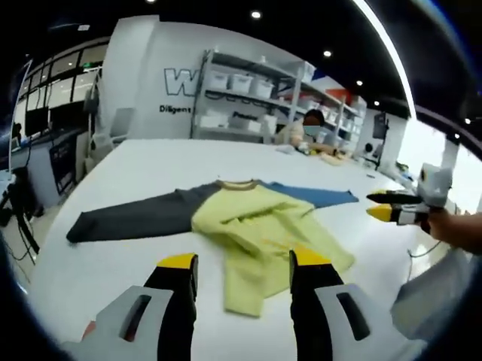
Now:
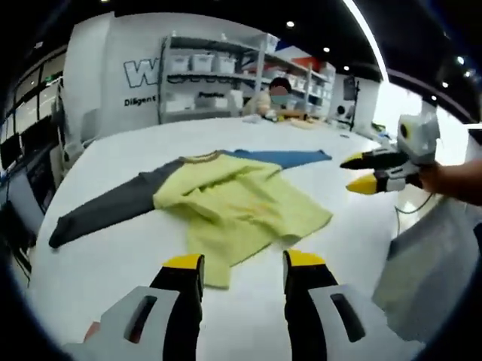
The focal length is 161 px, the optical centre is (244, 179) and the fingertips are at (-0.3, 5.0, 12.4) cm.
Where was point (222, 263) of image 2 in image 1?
[256, 295]
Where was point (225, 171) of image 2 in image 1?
[263, 205]
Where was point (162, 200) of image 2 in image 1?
[200, 224]
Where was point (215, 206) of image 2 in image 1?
[254, 239]
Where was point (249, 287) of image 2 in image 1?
[277, 317]
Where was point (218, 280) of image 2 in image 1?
[251, 310]
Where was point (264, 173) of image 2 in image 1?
[299, 211]
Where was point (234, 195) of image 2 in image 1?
[272, 230]
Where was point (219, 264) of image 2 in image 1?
[253, 295]
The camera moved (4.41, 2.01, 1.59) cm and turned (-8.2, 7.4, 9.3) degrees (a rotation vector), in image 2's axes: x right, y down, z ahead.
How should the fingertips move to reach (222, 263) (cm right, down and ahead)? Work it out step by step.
In image 1: (256, 295)
Lens distortion: too large to triangulate
Depth by eye ≈ 18.2 cm
Right of the camera ≈ -2.8 cm
Down from the camera ≈ 10.6 cm
From the fingertips = (right, down, depth) - fingertips = (-2.8, 10.6, 18.2) - (-0.3, 5.0, 12.4) = (-2.5, 5.6, 5.8) cm
Between the fingers? no
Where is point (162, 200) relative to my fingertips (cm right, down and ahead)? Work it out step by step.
In image 1: (200, 224)
Lens distortion: too large to triangulate
Depth by eye ≈ 26.1 cm
Right of the camera ≈ -14.8 cm
Down from the camera ≈ 3.7 cm
From the fingertips = (right, down, depth) - fingertips = (-14.8, 3.7, 26.1) - (-0.3, 5.0, 12.4) = (-14.5, -1.3, 13.7) cm
Between the fingers? no
